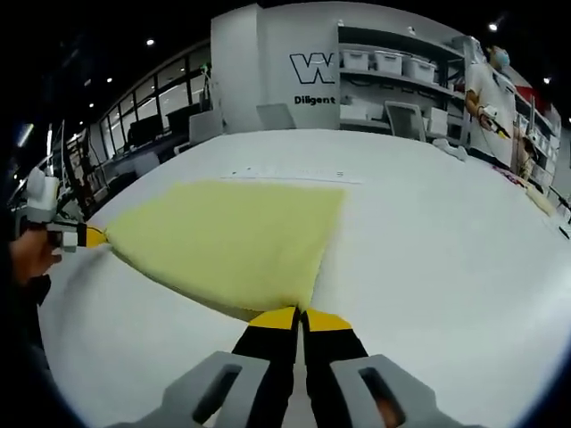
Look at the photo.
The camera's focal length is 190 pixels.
Question: camera to point 254,193 distance pls
Answer: 28.8 centimeters

Question: Camera distance of point 273,68?
Answer: 183.6 centimeters

Question: the depth at point 384,208?
Answer: 24.9 centimeters

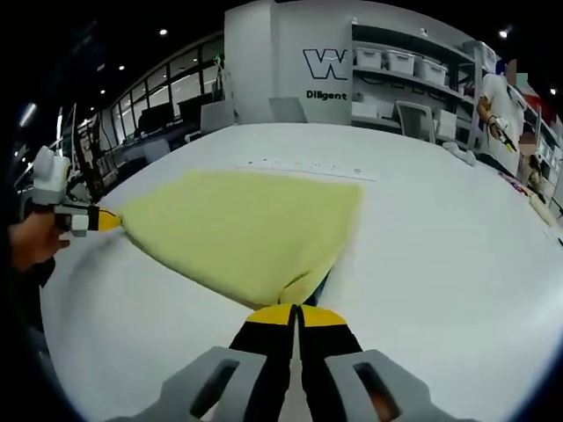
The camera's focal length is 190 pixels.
Question: camera to point 373,274 distance pls
Answer: 15.5 centimeters

Question: Camera distance of point 420,185?
Answer: 29.4 centimeters

Question: the depth at point 259,106?
Answer: 203.5 centimeters

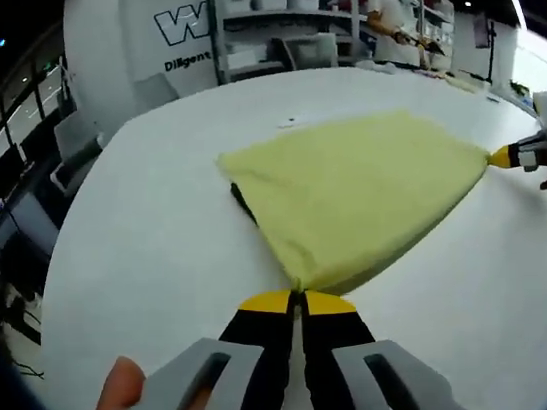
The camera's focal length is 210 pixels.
Question: camera to point 439,178 distance pls
Answer: 18.9 centimeters

Question: Camera distance of point 202,196?
Answer: 23.1 centimeters

Question: the depth at point 257,219?
Answer: 18.1 centimeters

